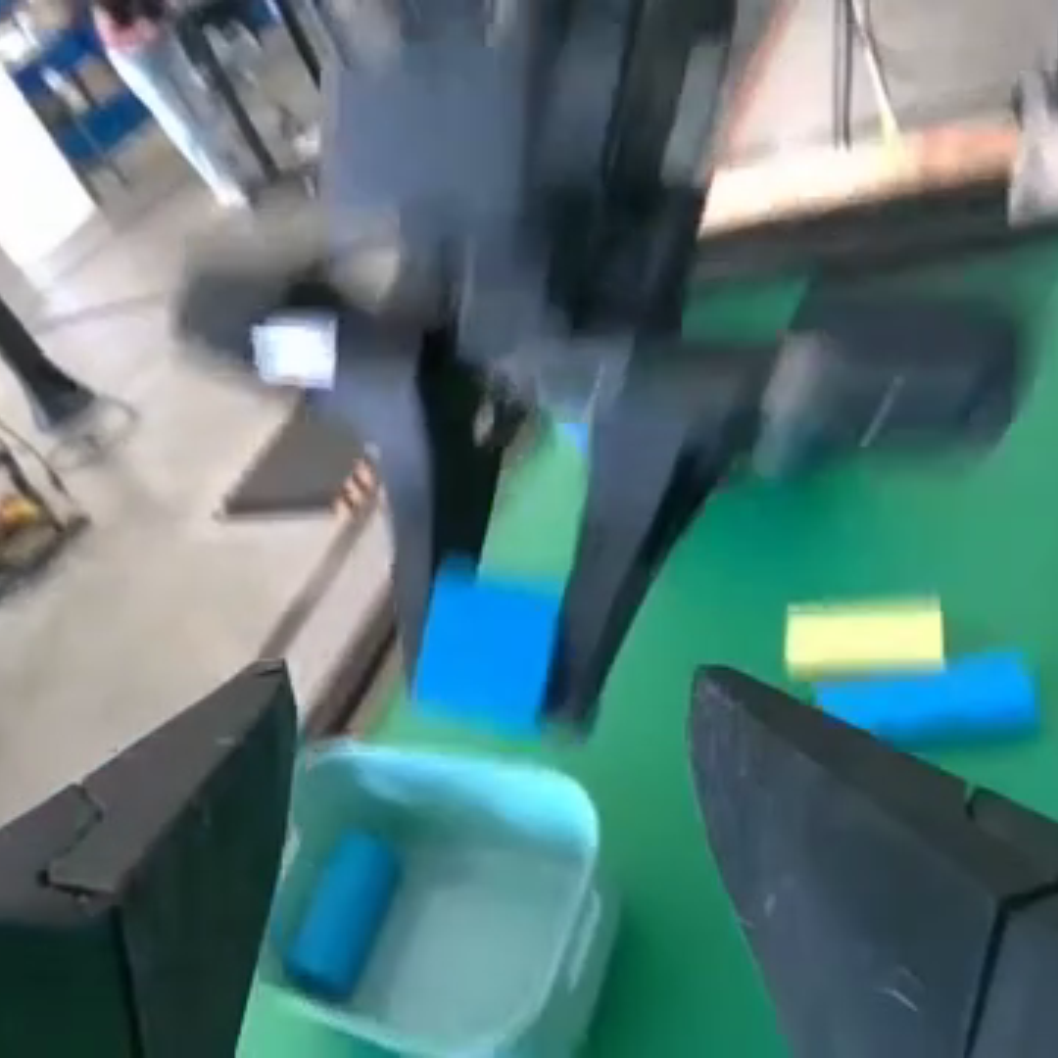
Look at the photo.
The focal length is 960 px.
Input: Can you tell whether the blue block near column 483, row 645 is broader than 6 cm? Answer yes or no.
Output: No.
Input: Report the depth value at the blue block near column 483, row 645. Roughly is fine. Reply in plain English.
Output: It's about 21 cm away.
